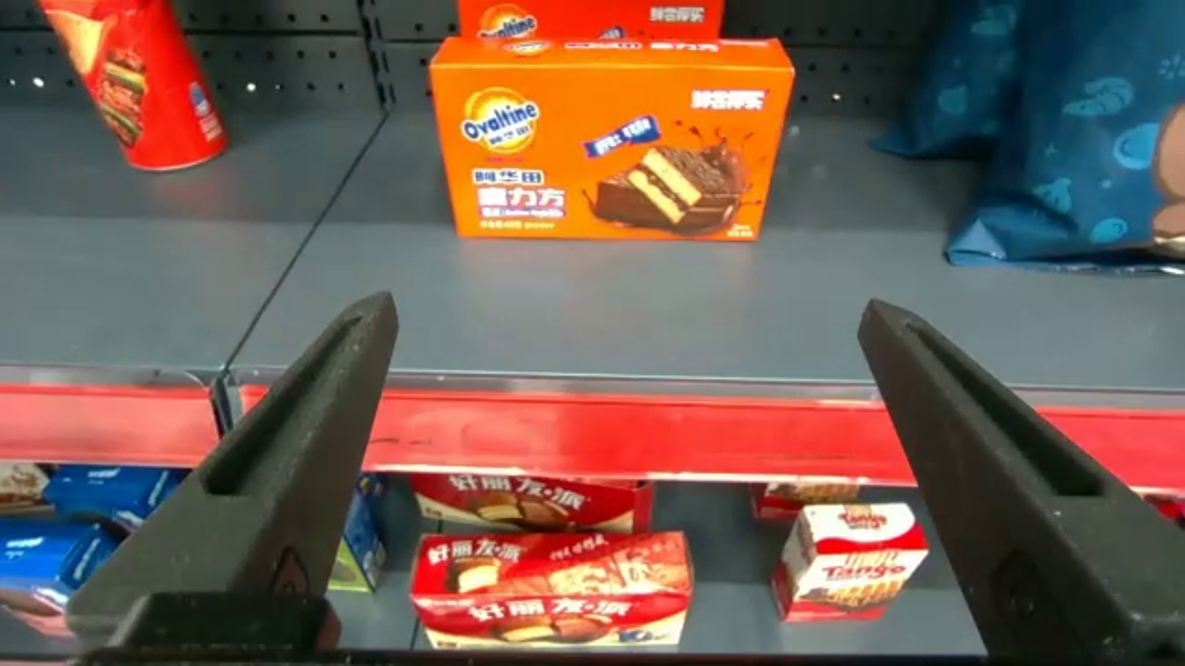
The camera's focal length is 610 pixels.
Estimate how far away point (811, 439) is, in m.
0.287
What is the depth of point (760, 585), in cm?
59.7
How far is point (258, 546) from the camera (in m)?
0.070
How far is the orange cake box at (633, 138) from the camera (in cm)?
33.7
